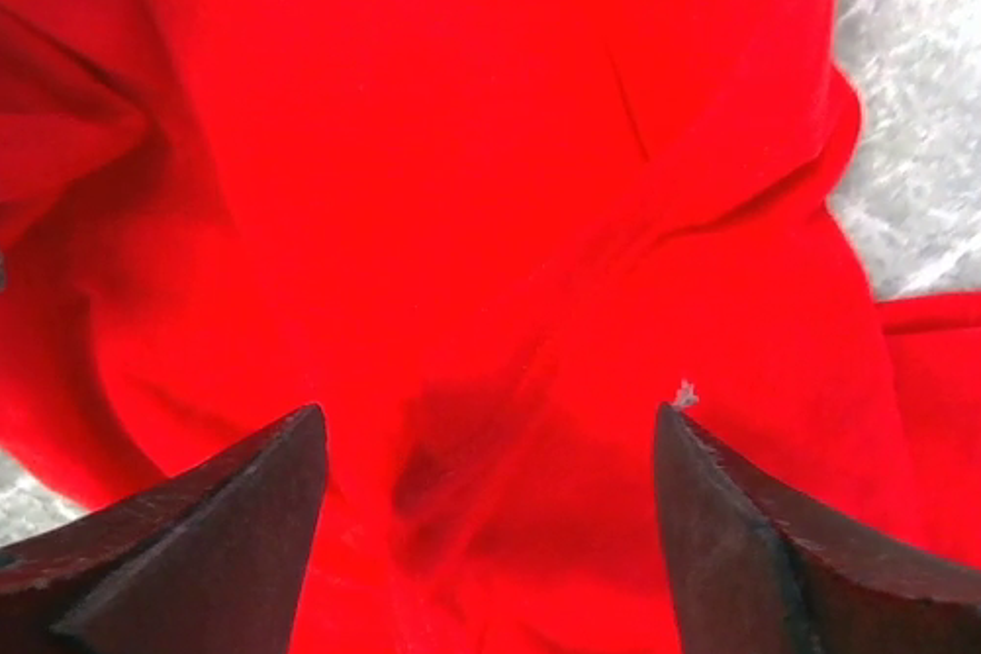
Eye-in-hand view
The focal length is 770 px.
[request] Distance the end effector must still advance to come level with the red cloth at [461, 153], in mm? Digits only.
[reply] 58
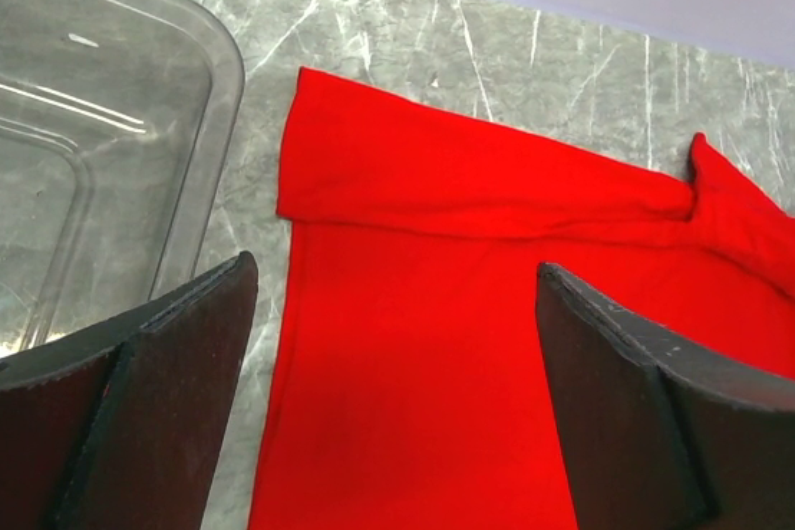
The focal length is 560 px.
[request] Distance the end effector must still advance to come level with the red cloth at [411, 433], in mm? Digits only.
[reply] 37
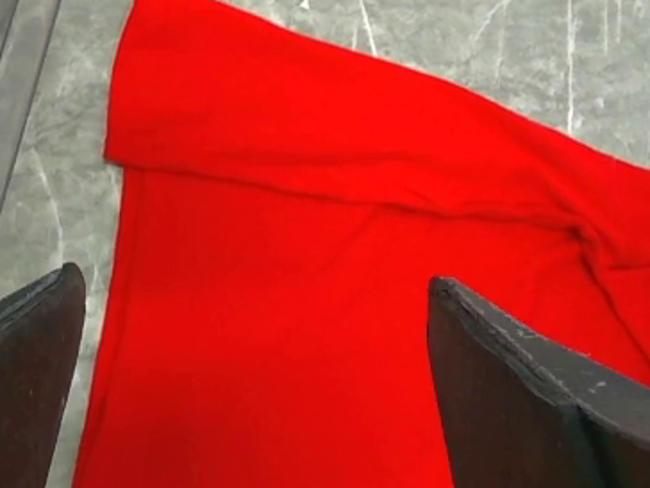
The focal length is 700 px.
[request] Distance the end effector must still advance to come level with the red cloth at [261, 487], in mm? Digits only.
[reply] 35
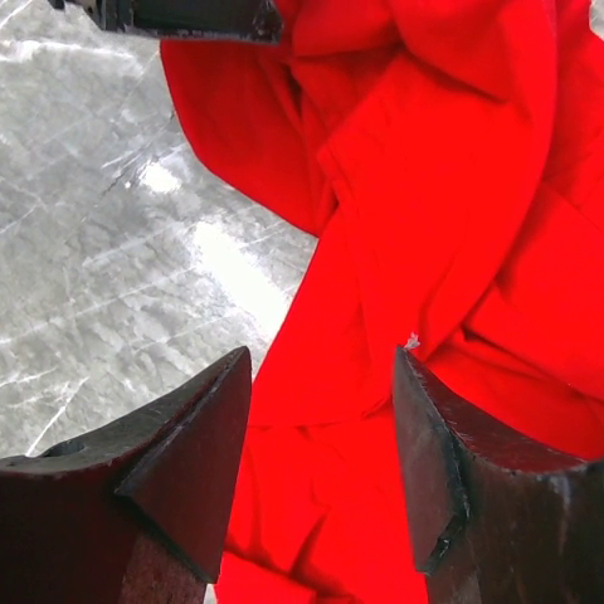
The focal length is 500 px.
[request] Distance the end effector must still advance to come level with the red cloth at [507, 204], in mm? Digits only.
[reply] 94
